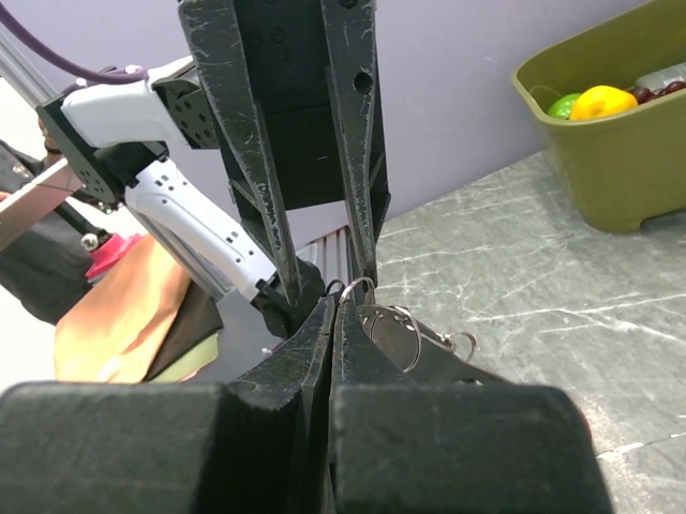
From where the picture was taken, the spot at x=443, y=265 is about 62.7 centimetres away.
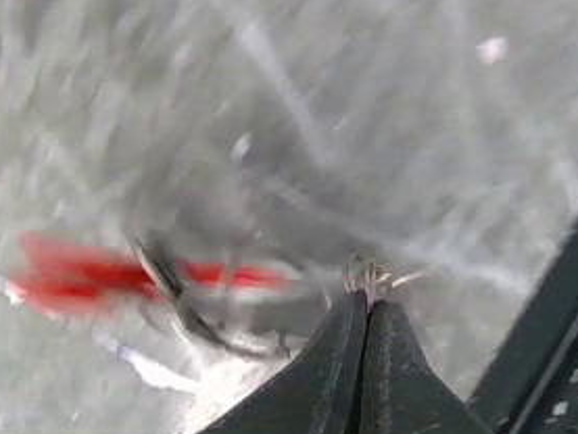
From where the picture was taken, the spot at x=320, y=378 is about 10.2 centimetres away.
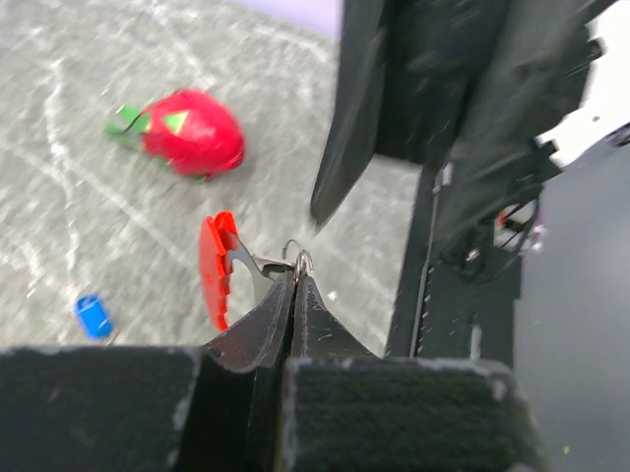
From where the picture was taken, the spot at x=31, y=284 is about 37.8 centimetres away.
